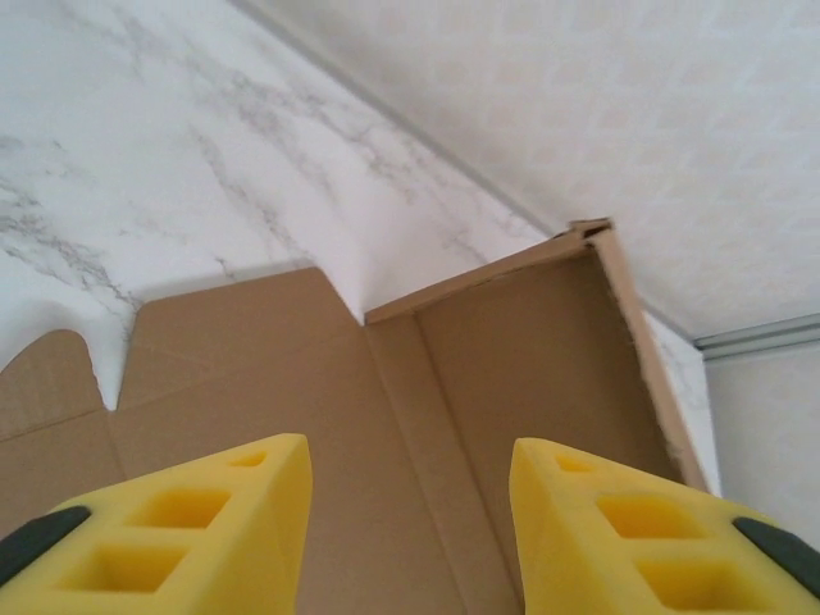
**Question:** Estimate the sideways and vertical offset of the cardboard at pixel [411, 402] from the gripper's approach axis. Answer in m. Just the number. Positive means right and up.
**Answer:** -0.002, -0.163

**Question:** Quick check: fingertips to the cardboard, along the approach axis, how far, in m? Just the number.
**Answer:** 0.207

